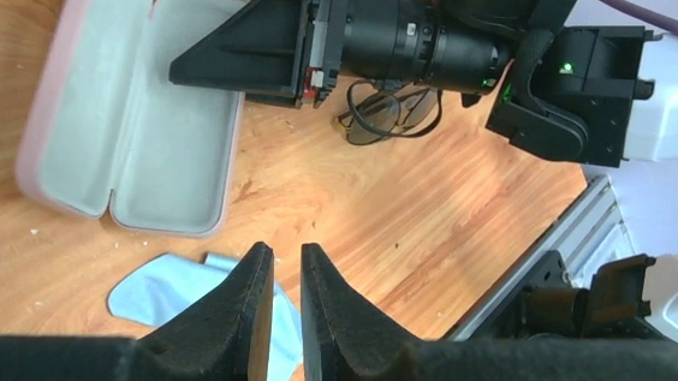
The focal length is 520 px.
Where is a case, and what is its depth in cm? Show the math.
Pixel: (126, 146)
Endpoints: (48, 55), (240, 110)
Apparent size = √((240 - 48)² + (110 - 55)²) = 200 px
True size ≈ 11.5 cm
Distance from the camera = focal length × true size / apparent size = 520 × 11.5 / 200 = 29.9 cm
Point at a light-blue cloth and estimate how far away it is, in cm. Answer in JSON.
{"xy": [162, 287], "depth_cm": 32.6}
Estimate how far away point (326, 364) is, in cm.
6.9
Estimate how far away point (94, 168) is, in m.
0.29
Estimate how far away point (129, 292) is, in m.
0.32
